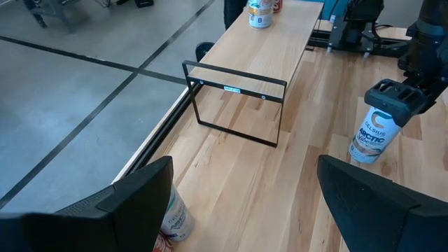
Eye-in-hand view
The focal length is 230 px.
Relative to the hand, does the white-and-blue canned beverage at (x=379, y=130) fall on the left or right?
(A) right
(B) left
A
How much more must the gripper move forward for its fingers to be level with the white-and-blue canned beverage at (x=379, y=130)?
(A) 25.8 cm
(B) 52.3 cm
A
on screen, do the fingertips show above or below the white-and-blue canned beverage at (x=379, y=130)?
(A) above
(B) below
B
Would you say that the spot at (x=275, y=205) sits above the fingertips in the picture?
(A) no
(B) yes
A
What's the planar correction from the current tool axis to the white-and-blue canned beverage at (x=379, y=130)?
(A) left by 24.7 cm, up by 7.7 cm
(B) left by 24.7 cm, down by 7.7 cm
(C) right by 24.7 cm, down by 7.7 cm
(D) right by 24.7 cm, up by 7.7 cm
C
